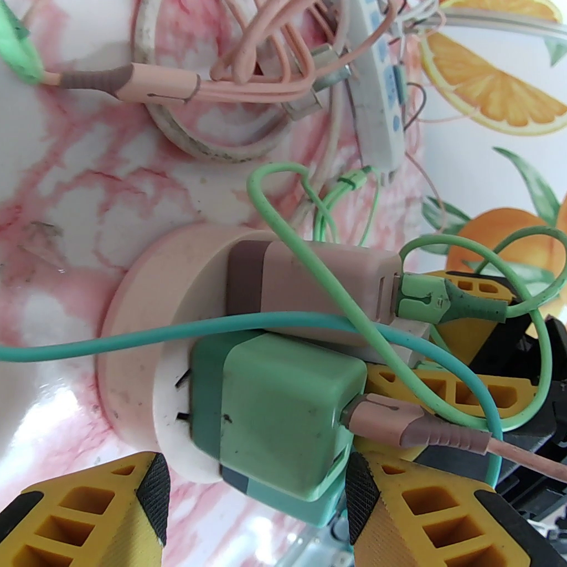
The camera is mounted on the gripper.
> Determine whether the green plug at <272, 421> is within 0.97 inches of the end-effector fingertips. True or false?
True.
